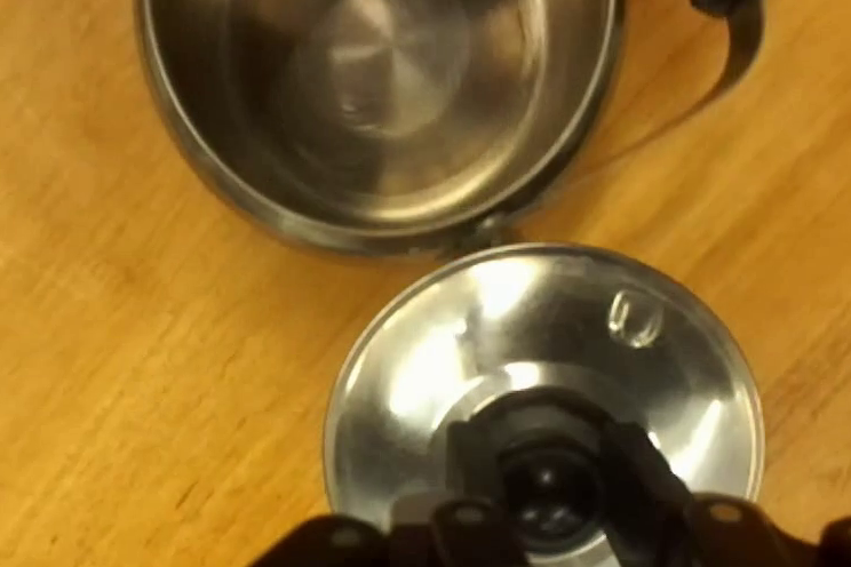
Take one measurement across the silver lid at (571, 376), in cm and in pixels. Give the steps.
True span ≈ 9.1 cm
Opposite edges: (332, 396), (745, 362)
Apparent span = √((745 - 332)² + (396 - 362)²) = 414 px
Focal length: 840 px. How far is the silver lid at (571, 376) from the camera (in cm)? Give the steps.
Distance = focal length · true span / apparent span = 840 · 9.1 / 414 = 18.5 cm
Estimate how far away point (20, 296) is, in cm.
26.0
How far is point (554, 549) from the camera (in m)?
0.178
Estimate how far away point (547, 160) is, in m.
0.211
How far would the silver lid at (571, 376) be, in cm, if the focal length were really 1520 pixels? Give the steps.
Distance = focal length · true span / apparent span = 1520 · 9.1 / 414 = 33.4 cm
